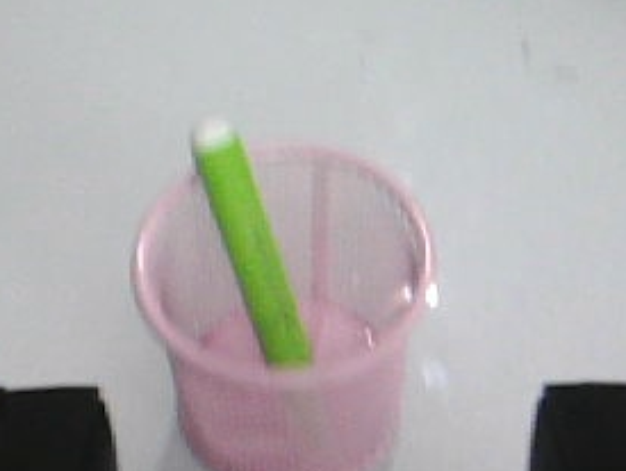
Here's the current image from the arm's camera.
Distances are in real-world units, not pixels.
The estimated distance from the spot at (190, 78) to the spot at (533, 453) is 0.412 m.
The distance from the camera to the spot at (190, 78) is 0.506 m.
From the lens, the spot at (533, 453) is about 0.113 m away.
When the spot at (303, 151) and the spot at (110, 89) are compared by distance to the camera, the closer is the spot at (303, 151).
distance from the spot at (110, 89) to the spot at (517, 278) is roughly 0.200 m
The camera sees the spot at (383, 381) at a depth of 0.339 m.
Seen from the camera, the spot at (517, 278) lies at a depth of 0.444 m.
